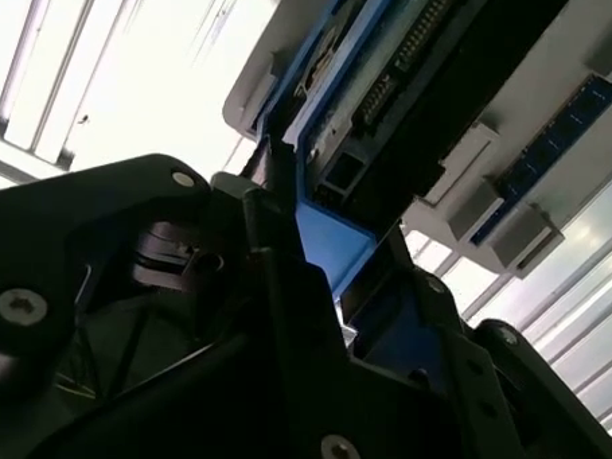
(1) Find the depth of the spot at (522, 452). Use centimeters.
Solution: 8.1 centimeters
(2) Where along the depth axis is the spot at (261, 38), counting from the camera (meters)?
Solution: 0.272 meters
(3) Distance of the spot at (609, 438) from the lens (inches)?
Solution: 4.0 inches
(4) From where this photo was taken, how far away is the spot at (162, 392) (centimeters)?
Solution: 6.9 centimeters
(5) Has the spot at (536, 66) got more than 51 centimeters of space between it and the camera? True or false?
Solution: False
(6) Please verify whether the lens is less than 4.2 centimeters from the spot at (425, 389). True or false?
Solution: False
